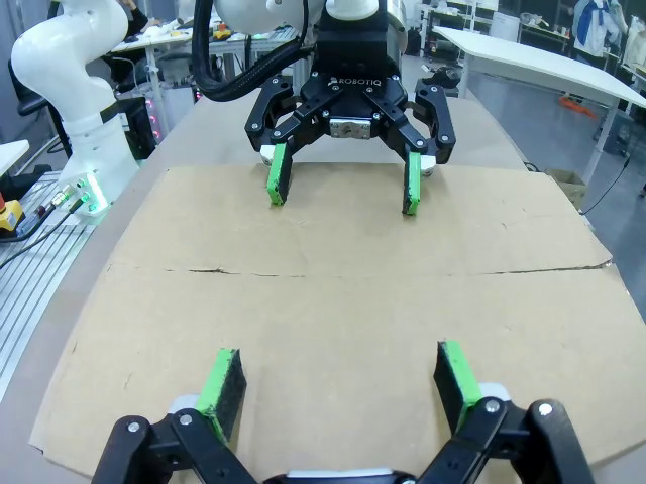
Q: Tell me the depth offset from the surface at <390, 320> to the surface at <255, 222>.
A: 5.7 centimeters.
Q: If you measured from the camera, how much farther would the surface at <312, 386> be than the surface at <482, 425>?
A: 6.0 centimeters.
Q: The surface at <542, 310> is how far from the camera?
A: 17.7 centimeters.
Q: Distance of the surface at <577, 27> from the lens?
A: 272.6 centimeters.
Q: I'd like to know the distance between the surface at <312, 386> and the surface at <577, 27>.
A: 452.6 centimeters.
Q: Would you say the surface at <583, 369> lies more than 24 centimeters from where the camera is? Reply YES or NO.
A: NO.
Q: How far apart, point to point, are the surface at <255, 222> and the surface at <583, 369>?
A: 21.1 centimeters.
